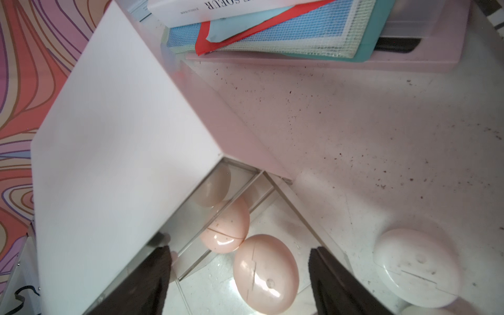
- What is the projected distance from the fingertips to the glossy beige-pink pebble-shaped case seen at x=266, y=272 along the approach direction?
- 1.2 centimetres
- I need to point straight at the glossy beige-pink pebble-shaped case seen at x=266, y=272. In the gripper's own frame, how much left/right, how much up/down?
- 1.5 centimetres to the right, 3.2 centimetres down
